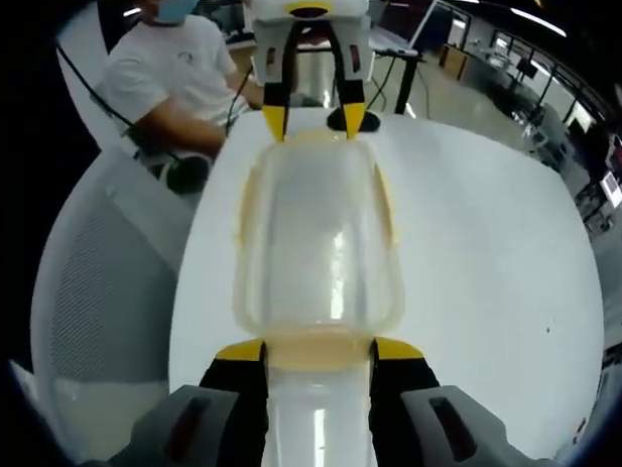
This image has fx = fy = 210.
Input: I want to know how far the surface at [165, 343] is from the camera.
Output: 0.216 m
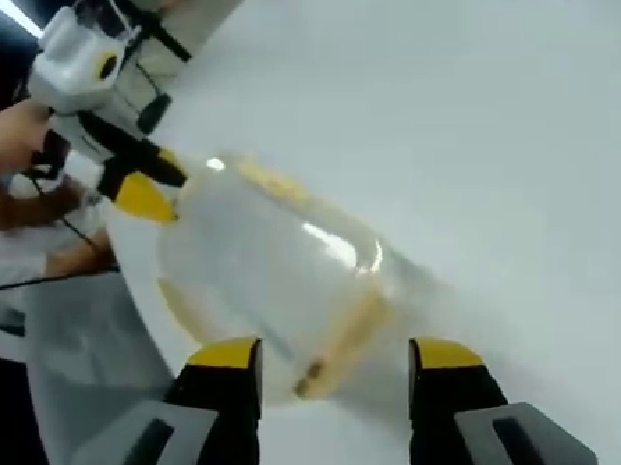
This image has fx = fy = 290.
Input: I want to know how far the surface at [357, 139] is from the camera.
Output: 0.246 m
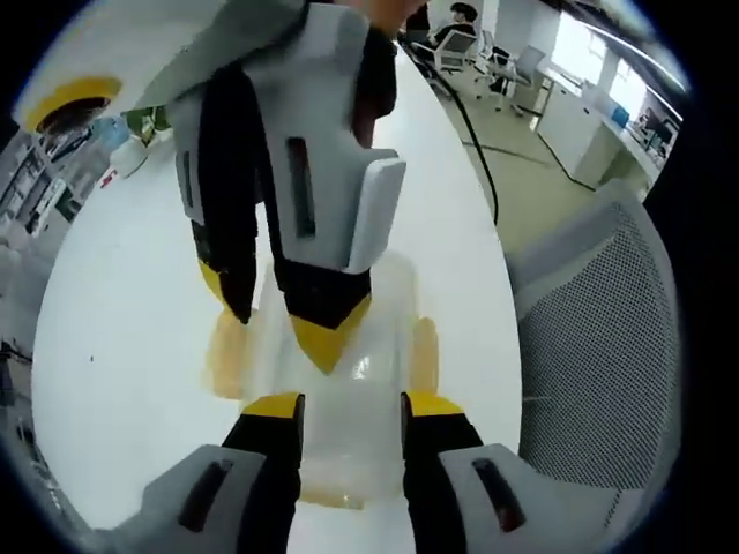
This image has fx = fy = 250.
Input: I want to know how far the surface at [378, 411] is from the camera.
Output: 0.189 m
